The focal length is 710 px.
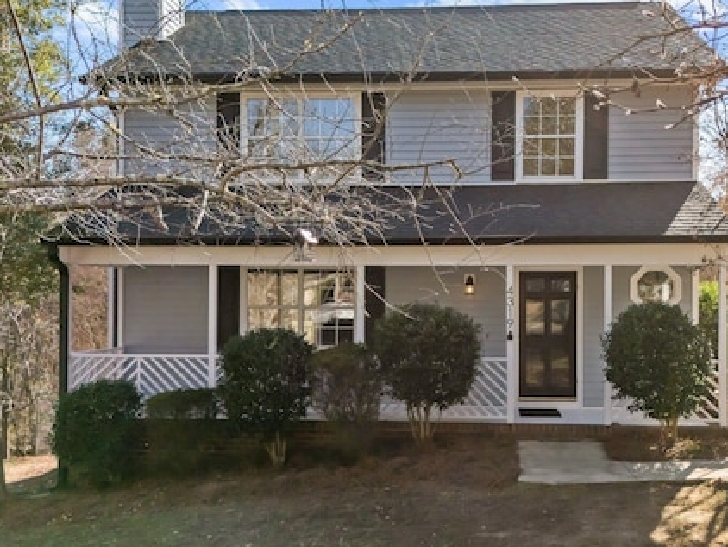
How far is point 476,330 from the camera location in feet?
29.5

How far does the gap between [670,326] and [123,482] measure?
23.0ft

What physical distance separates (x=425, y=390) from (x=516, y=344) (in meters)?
2.07

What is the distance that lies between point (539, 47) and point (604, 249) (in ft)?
14.2

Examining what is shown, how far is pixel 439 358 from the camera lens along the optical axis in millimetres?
8691

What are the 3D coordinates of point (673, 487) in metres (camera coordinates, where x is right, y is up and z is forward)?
(3.25, -2.24, 7.13)

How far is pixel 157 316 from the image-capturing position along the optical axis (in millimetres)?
11958

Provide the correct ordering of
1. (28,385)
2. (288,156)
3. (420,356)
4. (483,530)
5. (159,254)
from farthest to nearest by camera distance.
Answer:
(28,385) → (159,254) → (420,356) → (483,530) → (288,156)

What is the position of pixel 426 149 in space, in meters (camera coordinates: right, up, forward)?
(1.02, 1.98, 11.41)

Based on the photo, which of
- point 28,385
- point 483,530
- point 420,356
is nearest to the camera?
point 483,530

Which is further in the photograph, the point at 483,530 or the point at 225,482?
the point at 225,482

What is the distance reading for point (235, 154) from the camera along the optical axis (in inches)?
159

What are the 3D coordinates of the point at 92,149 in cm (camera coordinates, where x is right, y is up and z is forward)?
(-186, 85, 516)

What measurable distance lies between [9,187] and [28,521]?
5.83 metres

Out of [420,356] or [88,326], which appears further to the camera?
[88,326]

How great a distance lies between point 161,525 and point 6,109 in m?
4.23

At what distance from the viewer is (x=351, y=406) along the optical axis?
878 cm

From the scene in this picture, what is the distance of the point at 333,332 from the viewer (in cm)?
1167

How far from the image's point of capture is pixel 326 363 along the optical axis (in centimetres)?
878

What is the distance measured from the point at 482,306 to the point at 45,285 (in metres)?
6.49

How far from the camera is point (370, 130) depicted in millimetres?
10659

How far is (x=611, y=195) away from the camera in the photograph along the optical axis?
10472 millimetres
